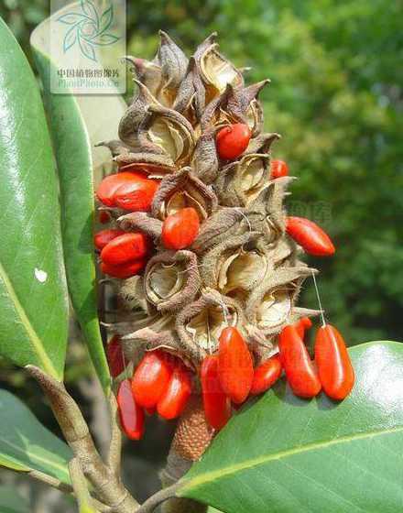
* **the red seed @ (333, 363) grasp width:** 0.7 cm.
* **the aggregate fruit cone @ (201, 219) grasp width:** 4.8 cm.
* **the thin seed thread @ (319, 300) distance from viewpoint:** 20.9 cm.
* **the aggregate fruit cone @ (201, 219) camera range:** 20.8 cm.
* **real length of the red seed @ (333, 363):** 1.5 cm.
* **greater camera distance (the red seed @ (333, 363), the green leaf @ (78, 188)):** The green leaf.
